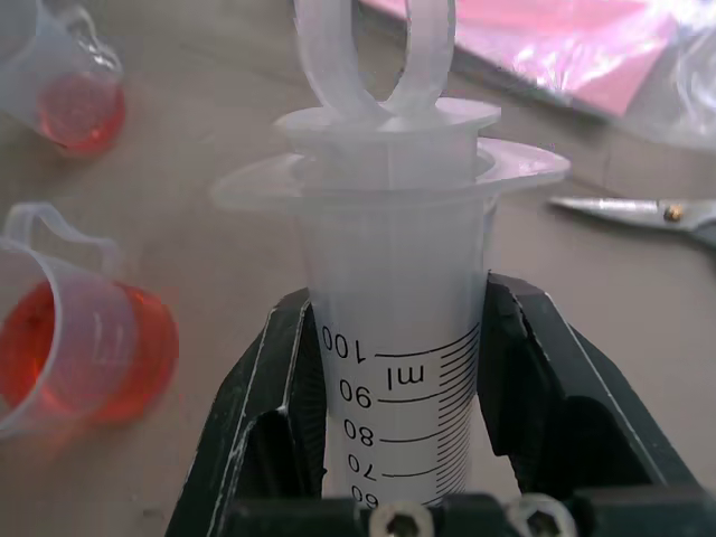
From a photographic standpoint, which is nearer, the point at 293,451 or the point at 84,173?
the point at 293,451

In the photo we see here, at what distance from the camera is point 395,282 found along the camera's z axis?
0.07 m

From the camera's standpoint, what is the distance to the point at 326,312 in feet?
0.25

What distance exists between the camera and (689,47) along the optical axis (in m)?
0.25

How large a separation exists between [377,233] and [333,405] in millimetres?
37

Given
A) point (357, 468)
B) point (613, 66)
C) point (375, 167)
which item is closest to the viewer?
point (375, 167)

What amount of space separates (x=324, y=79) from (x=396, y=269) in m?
0.03

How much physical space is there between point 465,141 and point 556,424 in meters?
0.04

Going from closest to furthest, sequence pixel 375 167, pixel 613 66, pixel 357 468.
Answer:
1. pixel 375 167
2. pixel 357 468
3. pixel 613 66

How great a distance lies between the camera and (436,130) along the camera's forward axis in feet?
0.20

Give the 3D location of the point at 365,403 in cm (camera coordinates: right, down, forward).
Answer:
(0.2, 2.4, 7.9)

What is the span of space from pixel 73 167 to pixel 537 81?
11.63 inches

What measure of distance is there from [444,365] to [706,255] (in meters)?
0.23

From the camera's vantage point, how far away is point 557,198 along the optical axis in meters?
0.25

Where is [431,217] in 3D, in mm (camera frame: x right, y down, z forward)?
(12, -8, 65)

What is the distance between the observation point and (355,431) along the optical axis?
84 millimetres

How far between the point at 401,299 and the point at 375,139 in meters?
0.03

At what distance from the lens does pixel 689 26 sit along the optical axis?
0.820 feet

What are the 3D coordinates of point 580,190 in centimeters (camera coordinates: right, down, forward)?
(12.7, -4.3, 24.5)

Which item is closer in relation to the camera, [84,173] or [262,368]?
[262,368]

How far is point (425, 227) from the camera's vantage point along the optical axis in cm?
6.6

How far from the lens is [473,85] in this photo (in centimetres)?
26.8

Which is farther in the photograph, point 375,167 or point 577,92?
point 577,92
